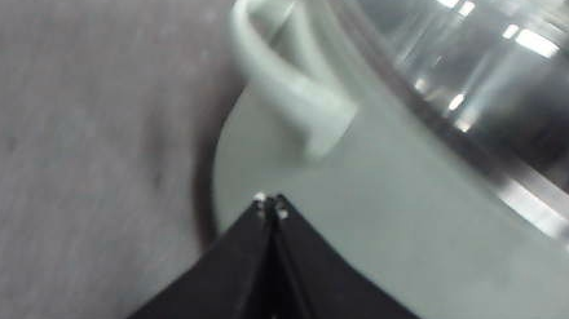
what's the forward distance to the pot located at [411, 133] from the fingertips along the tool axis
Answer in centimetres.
5.7 cm.

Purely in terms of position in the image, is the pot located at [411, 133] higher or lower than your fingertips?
Higher.

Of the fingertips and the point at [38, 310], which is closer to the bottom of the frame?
The point at [38, 310].

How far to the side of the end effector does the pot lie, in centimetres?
Right by 4.5 cm.

